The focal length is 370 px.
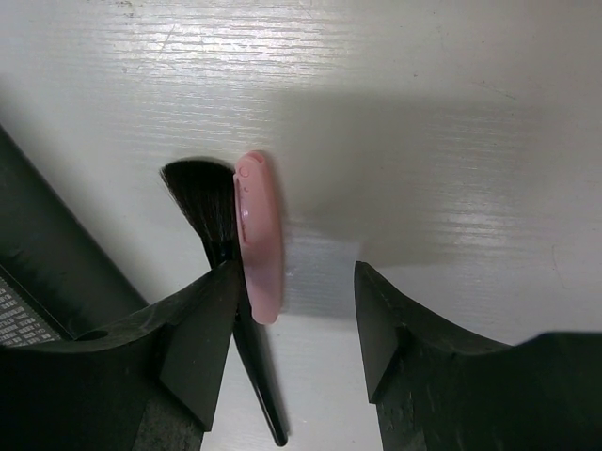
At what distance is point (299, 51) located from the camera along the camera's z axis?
11.7cm

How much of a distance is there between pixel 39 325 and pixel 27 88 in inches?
3.50

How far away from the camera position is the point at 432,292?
0.155 meters

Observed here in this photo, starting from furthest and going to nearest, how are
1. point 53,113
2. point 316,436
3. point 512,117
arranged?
point 316,436
point 53,113
point 512,117

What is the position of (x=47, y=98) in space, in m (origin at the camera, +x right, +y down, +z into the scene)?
(-0.098, -0.047, 0.137)

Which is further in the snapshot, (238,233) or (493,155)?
(238,233)

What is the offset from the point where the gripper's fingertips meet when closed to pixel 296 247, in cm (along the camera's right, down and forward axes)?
(0.1, -0.9, 0.4)

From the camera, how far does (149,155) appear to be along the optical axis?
142 millimetres

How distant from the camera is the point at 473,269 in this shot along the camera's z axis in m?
0.147

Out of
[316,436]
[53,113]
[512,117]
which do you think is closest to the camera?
[512,117]

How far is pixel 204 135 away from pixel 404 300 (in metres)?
0.091

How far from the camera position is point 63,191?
15.5 centimetres

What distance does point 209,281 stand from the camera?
0.118 m

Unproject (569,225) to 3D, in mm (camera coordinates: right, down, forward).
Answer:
(94, 1, 133)

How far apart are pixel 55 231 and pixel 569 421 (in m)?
0.174

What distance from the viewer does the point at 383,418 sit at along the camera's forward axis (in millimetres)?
96

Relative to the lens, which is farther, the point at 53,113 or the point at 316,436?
the point at 316,436

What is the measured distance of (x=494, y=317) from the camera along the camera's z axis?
156 millimetres

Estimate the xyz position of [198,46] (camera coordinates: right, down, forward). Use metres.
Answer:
(-0.036, -0.058, 0.121)

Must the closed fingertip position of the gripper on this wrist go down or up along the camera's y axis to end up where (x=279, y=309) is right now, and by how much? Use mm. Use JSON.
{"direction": "down", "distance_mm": 20}

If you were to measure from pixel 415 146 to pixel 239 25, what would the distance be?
7.0 centimetres

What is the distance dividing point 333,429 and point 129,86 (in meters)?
0.200

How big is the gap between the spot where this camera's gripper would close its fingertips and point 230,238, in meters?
0.029

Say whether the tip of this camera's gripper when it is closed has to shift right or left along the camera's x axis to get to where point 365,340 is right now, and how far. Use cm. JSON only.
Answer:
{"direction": "right", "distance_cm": 2.4}

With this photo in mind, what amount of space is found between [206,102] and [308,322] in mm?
105

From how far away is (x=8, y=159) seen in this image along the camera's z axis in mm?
142
